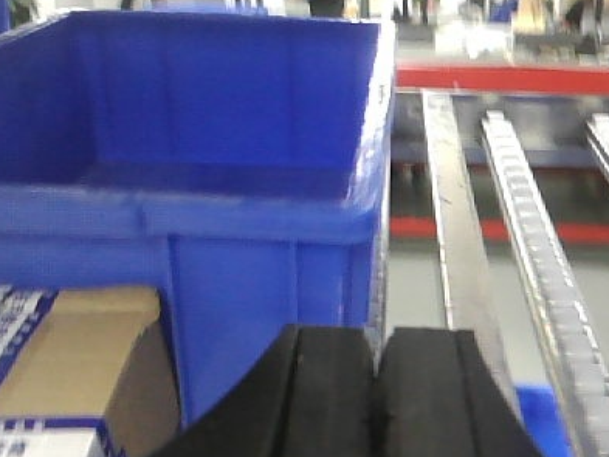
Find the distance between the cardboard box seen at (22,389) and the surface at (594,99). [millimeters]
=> 860 mm
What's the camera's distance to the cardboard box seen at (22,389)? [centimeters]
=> 35.9 cm
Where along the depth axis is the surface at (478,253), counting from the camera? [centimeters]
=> 65.6 cm
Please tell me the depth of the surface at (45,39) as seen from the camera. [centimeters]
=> 74.9 cm
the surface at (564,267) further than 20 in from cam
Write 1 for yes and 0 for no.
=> 1
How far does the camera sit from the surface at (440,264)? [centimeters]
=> 63.5 cm
